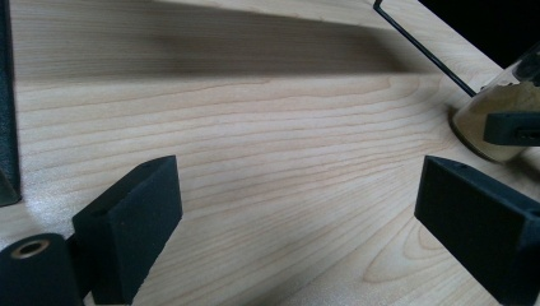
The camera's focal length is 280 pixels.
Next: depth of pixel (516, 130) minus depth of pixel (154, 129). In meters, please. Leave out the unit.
0.067
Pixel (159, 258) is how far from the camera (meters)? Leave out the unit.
0.111
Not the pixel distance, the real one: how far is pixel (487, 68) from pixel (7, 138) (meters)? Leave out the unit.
0.555
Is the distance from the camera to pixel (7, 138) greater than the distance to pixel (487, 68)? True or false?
False
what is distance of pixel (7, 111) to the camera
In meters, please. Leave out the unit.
0.120
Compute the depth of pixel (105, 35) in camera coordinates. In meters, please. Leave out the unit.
0.174
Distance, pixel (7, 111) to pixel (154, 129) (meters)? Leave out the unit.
0.060
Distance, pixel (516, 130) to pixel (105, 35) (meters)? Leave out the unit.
0.304
